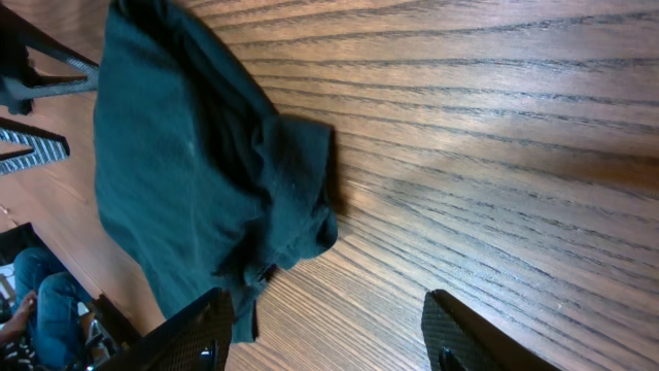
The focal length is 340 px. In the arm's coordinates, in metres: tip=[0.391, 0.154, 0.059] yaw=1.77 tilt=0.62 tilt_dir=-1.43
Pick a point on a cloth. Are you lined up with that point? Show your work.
Cloth: pixel (216, 212)
Going straight down, the gripper lands at: (417, 216)
Error right in the picture ≈ -0.106 m
Error up in the picture ≈ -0.018 m
Picture right, in the arm's axes = (cos(yaw), sin(yaw)) = (cos(1.77), sin(1.77)) = (-0.198, 0.980)
Picture up, in the arm's axes = (-sin(yaw), cos(yaw)) = (-0.980, -0.198)
Move = error right * picture right + error up * picture up = -0.106 * (-0.198, 0.980) + (-0.018) * (-0.980, -0.198) = (0.039, -0.100) m
Target = tip + move = (0.391, 0.154) + (0.039, -0.100) = (0.430, 0.054) m
Distance to move = sqrt(0.039^2 + (-0.100)^2) = 0.107 m
Lined up (within 0.02 m)? 0.107 >= 0.02, so no
